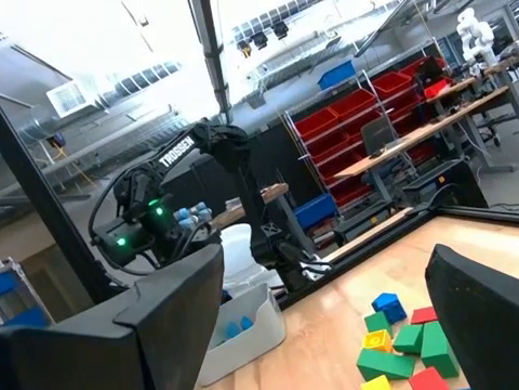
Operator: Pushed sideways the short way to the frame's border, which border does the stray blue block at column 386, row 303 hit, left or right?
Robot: Right
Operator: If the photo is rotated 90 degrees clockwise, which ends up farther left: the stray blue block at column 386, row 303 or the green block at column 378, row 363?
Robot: The green block
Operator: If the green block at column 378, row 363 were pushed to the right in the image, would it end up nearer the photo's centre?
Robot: No
